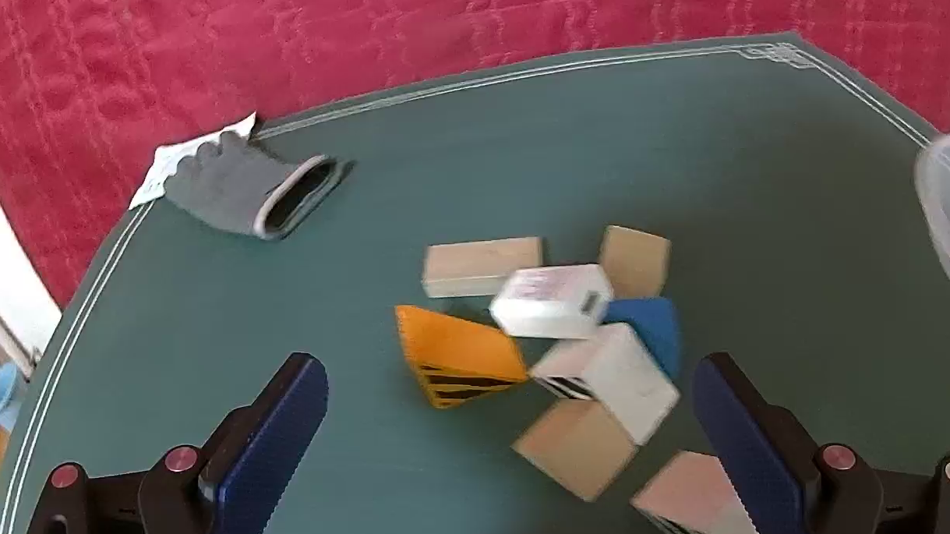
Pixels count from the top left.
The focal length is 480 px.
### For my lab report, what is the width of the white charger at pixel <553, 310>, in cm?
Roughly 3.1 centimetres.

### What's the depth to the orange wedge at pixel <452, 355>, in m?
Close to 0.184 metres.

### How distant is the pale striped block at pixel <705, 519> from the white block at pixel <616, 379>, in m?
I'd say 0.066 metres.

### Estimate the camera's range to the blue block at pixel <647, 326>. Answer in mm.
It's about 181 millimetres away.

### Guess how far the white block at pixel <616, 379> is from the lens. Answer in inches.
Looks like 6.8 inches.

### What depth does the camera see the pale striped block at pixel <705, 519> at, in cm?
Estimated at 12.0 centimetres.

